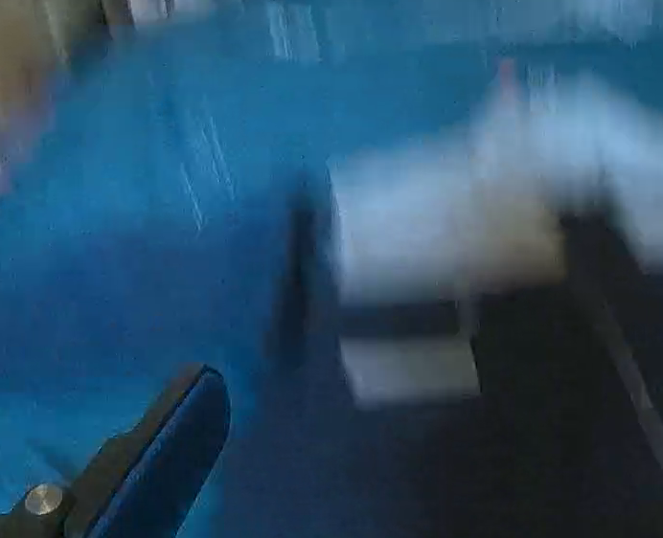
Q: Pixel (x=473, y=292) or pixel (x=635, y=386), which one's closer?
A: Pixel (x=635, y=386)
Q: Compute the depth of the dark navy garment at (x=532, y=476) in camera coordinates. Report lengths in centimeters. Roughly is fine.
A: 30 centimeters
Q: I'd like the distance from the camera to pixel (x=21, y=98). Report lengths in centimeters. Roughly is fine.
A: 155 centimeters
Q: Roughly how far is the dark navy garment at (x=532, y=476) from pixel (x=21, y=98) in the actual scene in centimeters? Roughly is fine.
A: 175 centimeters
